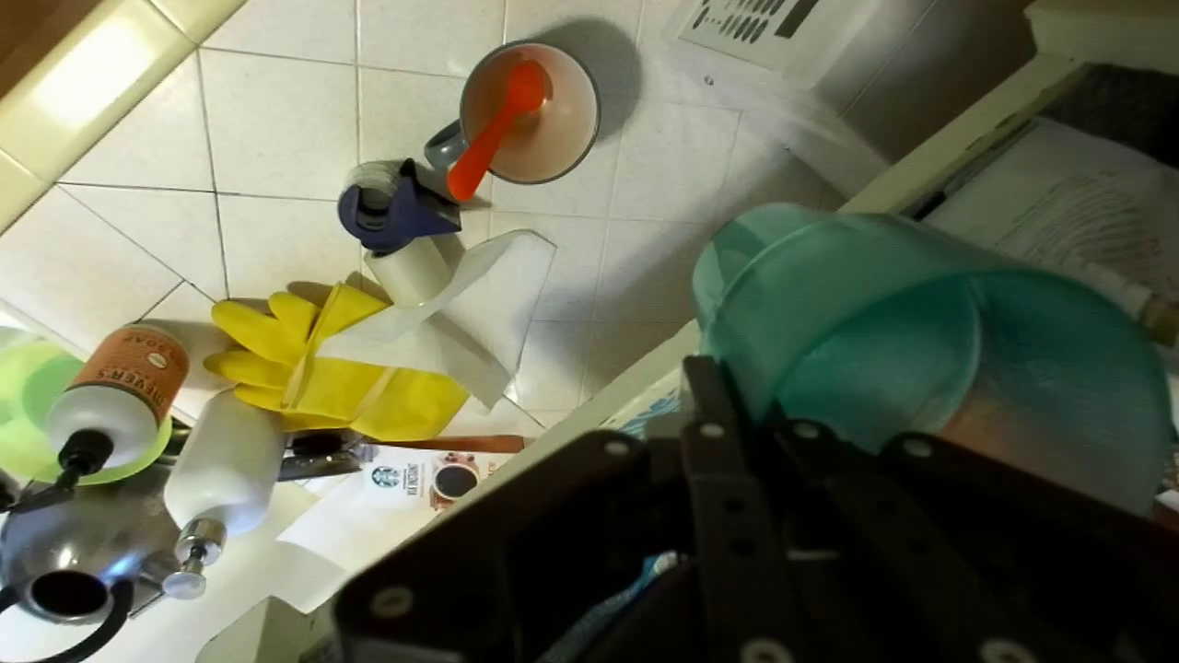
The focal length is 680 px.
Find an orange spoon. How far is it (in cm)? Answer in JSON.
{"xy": [526, 76], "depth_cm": 51.5}
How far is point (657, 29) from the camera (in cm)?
55.5
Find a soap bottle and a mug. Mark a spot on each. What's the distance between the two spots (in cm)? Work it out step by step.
Soap bottle: pixel (218, 486), depth ≈ 51.8 cm
Mug: pixel (546, 144), depth ≈ 51.2 cm
Gap across the image ≈ 36.3 cm
Depth gap = 51.8 - 51.2 = 0.6 cm
Straight-line distance = √(gap across the image² + depth gap²) = √(36.3² + 0.6²) = 36.3 cm
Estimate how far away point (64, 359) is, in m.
0.643
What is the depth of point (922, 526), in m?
0.093
